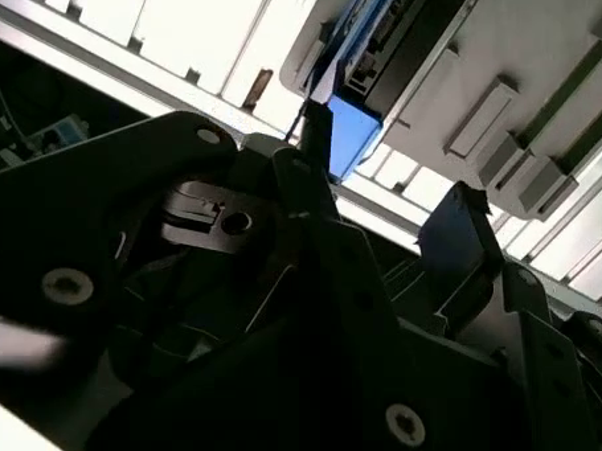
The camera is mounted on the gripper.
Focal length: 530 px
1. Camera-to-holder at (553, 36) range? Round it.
12 inches
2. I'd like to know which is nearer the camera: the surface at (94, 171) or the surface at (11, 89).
the surface at (94, 171)
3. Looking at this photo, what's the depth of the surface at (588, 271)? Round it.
16 inches
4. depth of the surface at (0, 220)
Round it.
3 inches
